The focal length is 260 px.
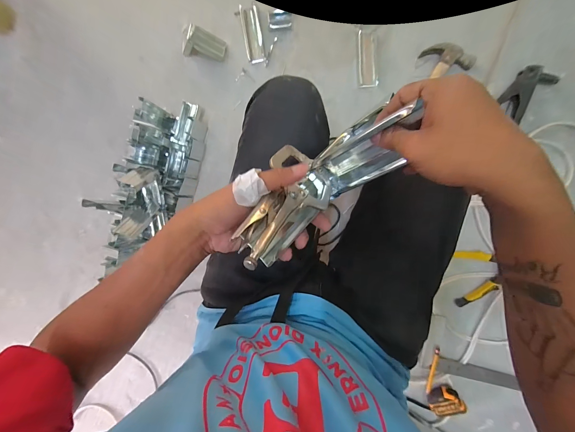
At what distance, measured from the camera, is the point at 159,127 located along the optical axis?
2.343 ft

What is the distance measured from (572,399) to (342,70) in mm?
731

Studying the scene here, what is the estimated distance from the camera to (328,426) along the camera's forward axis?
0.216 meters

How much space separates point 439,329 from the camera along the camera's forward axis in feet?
2.138

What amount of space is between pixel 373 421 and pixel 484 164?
235mm

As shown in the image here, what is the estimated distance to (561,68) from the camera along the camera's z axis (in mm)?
582

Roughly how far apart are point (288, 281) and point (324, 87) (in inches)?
22.22

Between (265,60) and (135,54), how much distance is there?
41.2 cm

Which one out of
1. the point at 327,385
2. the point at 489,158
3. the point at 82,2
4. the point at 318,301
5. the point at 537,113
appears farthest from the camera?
the point at 82,2

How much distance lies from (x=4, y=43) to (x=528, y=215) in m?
1.259

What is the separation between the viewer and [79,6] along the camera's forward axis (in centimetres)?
76.2

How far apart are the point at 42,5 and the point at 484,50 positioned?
122.9cm

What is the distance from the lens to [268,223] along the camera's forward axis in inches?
9.50

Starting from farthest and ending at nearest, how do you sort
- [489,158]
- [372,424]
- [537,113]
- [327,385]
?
[537,113] > [327,385] > [372,424] > [489,158]

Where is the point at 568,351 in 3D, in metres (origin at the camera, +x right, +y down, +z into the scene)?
(0.213, 0.102, 0.195)

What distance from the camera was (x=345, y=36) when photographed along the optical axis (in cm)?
68.1

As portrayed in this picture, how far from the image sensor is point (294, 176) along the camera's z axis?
0.817ft

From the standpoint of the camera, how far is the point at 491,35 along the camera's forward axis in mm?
610

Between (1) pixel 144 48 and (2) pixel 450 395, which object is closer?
(2) pixel 450 395

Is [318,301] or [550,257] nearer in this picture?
[550,257]

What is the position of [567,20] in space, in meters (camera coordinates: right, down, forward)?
(0.604, -0.422, 0.555)

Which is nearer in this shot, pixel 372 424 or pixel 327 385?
pixel 372 424

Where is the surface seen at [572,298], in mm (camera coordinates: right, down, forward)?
(205, 59, 185)
